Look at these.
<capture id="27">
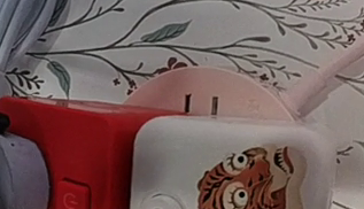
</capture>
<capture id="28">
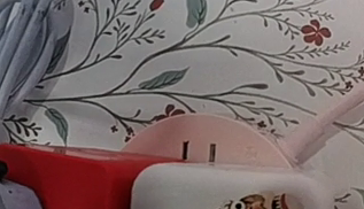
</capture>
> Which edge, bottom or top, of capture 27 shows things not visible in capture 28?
bottom
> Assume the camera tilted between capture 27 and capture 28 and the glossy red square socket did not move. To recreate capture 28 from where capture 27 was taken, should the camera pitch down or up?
up
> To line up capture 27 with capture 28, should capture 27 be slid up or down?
down
